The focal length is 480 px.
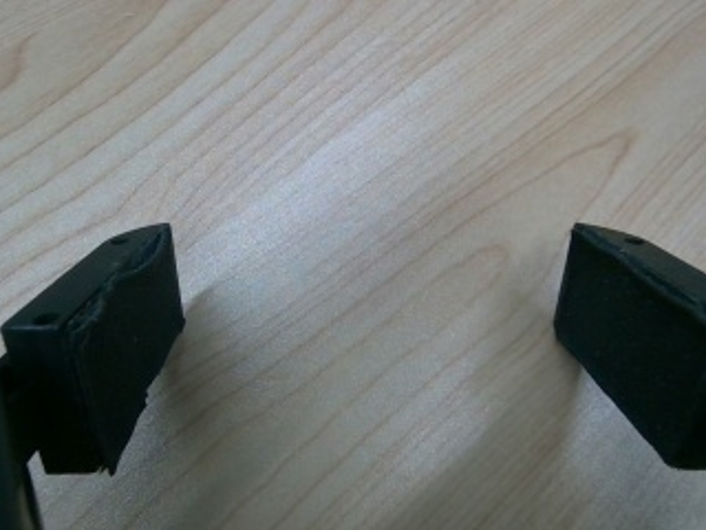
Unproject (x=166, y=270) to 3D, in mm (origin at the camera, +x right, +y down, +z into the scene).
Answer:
(-32, 1, 82)

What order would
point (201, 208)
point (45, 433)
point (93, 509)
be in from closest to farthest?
point (45, 433)
point (93, 509)
point (201, 208)

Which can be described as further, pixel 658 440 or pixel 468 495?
pixel 468 495

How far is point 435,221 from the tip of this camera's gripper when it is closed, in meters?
0.018

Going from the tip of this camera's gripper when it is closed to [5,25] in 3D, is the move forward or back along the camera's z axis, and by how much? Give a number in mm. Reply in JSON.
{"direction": "forward", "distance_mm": 21}

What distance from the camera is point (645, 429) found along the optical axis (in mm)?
70

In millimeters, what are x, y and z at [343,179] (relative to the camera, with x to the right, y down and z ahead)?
(-3, -20, 116)

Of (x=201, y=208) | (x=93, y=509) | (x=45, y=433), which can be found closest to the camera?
(x=45, y=433)

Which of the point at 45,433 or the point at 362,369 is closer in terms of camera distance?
the point at 45,433

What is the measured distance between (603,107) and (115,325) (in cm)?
12.7

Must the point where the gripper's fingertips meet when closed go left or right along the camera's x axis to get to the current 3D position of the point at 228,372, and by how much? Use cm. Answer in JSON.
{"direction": "left", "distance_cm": 3.2}

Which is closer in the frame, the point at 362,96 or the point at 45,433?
the point at 45,433

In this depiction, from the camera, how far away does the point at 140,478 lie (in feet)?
0.289

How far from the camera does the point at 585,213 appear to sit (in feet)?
0.376

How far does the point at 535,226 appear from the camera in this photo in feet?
0.370

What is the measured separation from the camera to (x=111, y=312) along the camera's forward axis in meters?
0.064

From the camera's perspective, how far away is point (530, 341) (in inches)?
3.99

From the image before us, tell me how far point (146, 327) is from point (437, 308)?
0.059 meters

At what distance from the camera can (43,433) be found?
0.059 m

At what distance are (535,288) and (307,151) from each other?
0.204ft

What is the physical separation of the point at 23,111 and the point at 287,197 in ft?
0.244

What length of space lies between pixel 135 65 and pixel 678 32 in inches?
6.09

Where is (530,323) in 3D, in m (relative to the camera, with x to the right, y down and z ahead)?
(0.038, 0.012, 0.103)

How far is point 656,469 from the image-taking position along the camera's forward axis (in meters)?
0.092

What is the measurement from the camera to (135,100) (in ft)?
0.404

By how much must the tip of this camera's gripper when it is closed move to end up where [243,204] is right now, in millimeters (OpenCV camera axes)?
(-32, -16, 0)
